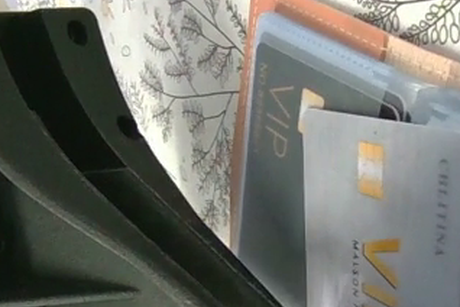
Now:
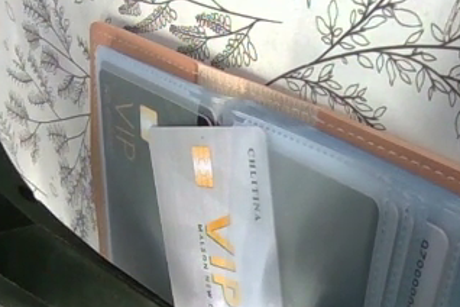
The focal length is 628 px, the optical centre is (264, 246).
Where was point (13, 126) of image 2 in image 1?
[146, 99]
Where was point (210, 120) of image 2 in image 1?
[398, 113]
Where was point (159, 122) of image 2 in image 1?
[324, 107]
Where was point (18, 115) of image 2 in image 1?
[152, 86]
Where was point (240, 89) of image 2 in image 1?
[445, 73]
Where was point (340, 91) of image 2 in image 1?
out of view
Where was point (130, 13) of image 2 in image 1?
out of view
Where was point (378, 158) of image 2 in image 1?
out of view
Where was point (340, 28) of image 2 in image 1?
out of view
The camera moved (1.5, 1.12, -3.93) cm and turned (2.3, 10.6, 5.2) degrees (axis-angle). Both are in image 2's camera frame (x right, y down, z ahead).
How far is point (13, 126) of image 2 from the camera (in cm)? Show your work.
Match in image 1: (146, 99)
Lens distortion: small
With the camera's turn undone = (146, 99) rotated by (-2.3, -10.6, -5.2) degrees = (9, 135)
Shift in y = 135 - 126 = 9 px, too small to triangulate
Depth by eye: about 29.4 cm
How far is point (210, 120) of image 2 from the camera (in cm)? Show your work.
Match in image 1: (398, 113)
Lens distortion: small
With the camera's turn undone = (398, 113) rotated by (-2.3, -10.6, -5.2) degrees = (268, 135)
Shift in x = 268 - 210 = 58 px
Pixels from centre = 268 - 264 = 4 px
Depth = (focal length * move right - pixels from centre * move ahead) / shift = (628 * 1.5 - 4 * (-3.93)) / 58 = (942 - (-15.72)) / 58 = 957.72 / 58 = 16.5 cm
